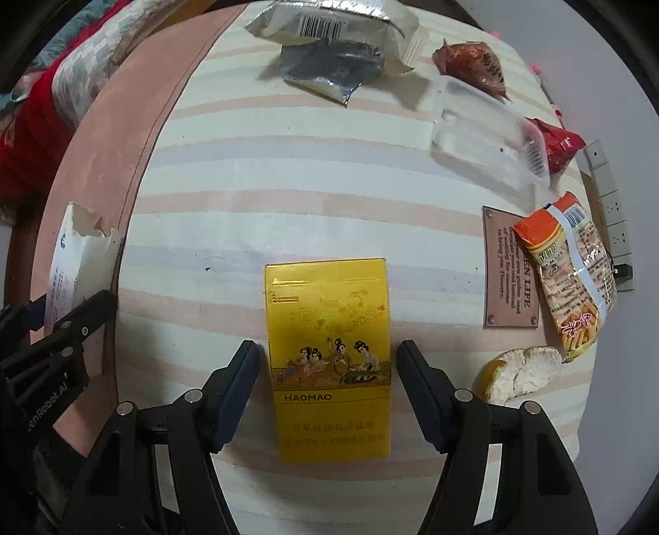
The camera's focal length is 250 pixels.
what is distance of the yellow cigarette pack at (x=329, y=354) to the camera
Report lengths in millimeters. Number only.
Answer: 117
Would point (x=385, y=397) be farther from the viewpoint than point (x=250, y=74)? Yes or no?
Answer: no
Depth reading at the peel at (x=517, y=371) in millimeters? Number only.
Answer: 114
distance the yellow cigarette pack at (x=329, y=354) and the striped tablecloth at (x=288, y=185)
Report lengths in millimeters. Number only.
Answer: 93
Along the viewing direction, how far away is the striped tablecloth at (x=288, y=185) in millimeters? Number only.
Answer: 136
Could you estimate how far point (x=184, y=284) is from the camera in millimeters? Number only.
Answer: 129
